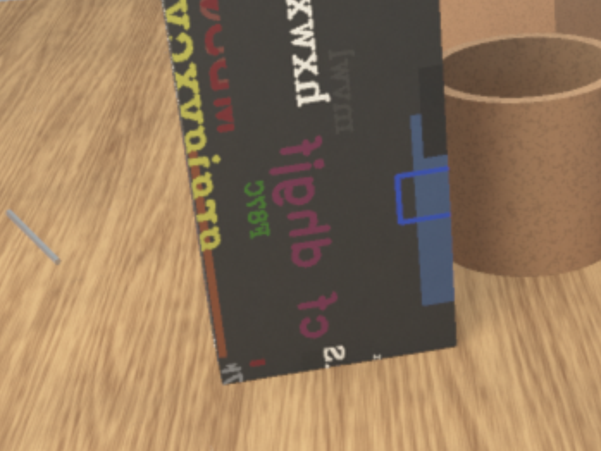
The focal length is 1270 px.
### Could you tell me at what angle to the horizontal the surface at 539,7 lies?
90°

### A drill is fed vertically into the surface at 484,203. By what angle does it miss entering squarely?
89°

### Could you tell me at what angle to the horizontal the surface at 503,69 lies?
90°

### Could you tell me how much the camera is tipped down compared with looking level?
26°

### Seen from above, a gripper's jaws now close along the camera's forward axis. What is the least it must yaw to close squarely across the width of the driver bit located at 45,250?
59°

